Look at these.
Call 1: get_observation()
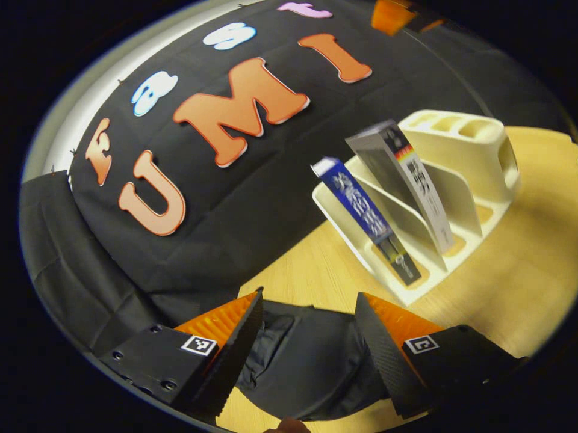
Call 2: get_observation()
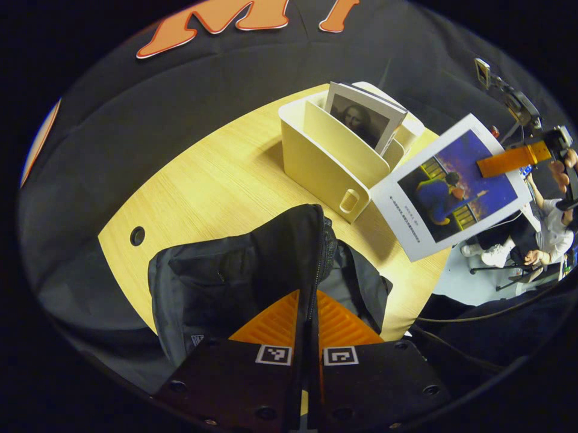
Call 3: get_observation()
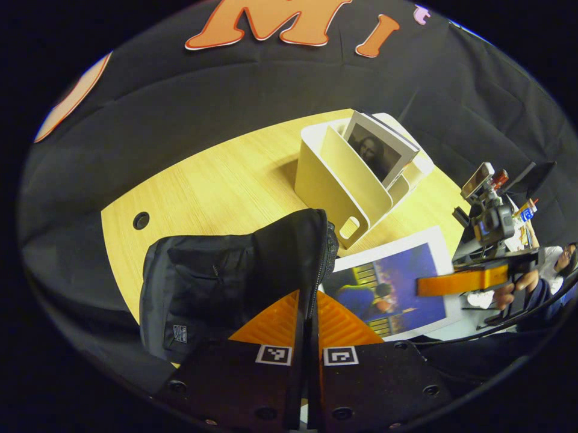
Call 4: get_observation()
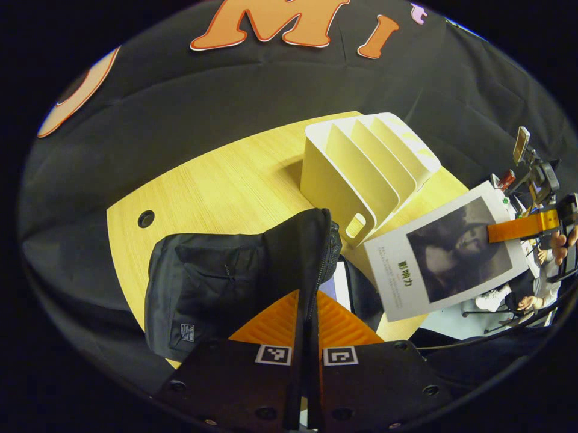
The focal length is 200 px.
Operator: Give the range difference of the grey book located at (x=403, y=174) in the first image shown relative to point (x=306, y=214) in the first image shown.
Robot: -503 mm
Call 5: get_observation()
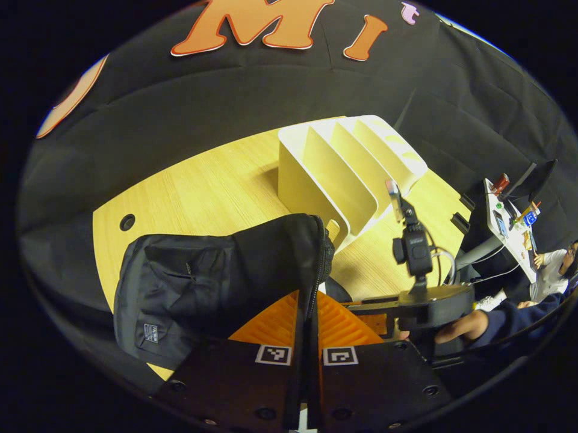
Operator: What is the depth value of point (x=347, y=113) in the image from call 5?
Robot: 676 mm
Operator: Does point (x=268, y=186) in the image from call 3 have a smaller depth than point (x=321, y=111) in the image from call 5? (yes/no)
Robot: Yes
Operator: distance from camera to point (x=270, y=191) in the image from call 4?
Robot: 486 mm
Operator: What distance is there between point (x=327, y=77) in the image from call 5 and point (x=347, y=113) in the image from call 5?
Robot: 222 mm
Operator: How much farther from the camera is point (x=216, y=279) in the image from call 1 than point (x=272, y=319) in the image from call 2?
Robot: 736 mm
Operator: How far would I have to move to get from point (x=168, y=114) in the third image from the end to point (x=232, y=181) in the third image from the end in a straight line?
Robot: 289 mm
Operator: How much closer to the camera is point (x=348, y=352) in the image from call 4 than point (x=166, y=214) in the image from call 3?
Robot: 415 mm
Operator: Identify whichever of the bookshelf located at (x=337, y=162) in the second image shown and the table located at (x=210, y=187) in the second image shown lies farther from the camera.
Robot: The table
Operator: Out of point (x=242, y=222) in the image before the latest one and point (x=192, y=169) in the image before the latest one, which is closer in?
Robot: Point (x=242, y=222) in the image before the latest one
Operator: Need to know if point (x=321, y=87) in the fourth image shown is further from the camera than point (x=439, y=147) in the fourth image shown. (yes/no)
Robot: No
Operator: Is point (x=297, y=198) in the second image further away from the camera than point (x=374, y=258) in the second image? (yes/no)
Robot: Yes
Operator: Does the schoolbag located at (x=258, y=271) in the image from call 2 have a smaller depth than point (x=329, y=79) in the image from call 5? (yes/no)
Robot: Yes
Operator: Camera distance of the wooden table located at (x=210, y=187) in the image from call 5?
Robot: 497 mm
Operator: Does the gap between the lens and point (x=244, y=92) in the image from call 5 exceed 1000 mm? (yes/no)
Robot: No
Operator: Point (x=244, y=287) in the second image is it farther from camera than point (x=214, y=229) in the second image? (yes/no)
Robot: No
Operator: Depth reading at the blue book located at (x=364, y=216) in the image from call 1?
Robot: 229 mm
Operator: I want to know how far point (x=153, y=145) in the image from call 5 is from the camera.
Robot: 481 mm
